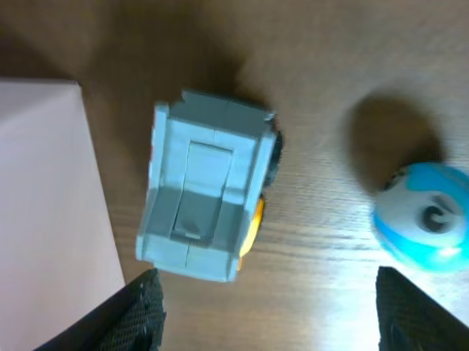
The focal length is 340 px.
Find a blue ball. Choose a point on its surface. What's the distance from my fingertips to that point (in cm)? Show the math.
Where the fingertips would meet: pixel (259, 287), depth: about 9.5 cm
Blue ball: pixel (433, 216), depth: about 15.6 cm
Forward = object depth - fingertip depth = 15.6 - 9.5 = 6.1 cm
Right of the fingertips: about 8.2 cm
Down from the fingertips: about -1.1 cm
Straight-line distance = sqrt(forward^2 + right^2 + down^2) = sqrt(6.1^2 + 8.2^2 + (-1.1)^2) = 10.3 cm
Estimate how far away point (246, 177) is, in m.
0.14
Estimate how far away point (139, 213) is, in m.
0.23
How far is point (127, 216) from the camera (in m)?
0.23
